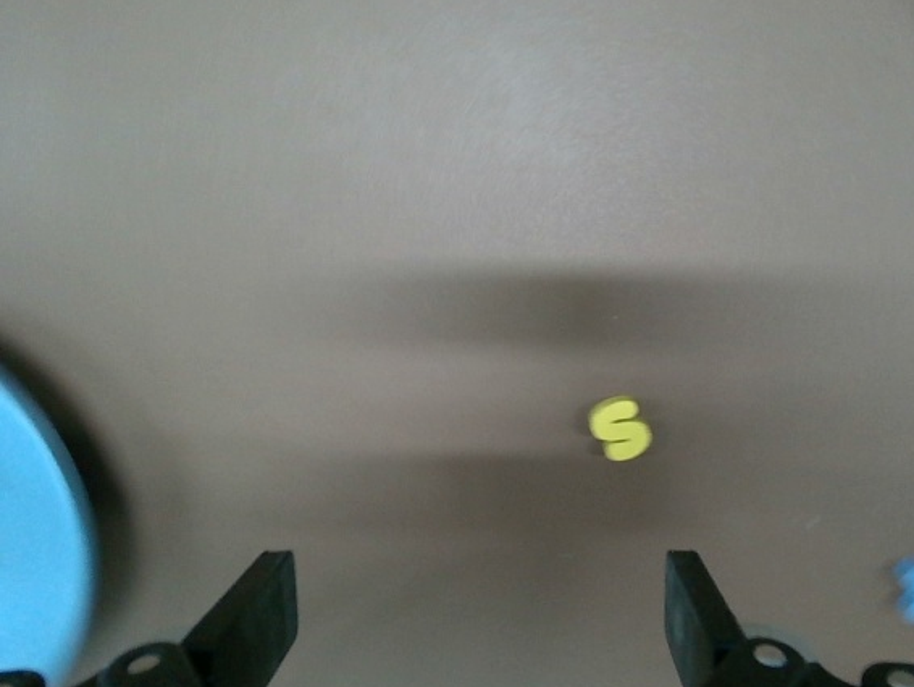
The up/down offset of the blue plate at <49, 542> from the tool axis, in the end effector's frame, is 37 mm down.
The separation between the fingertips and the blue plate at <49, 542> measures 214 mm.
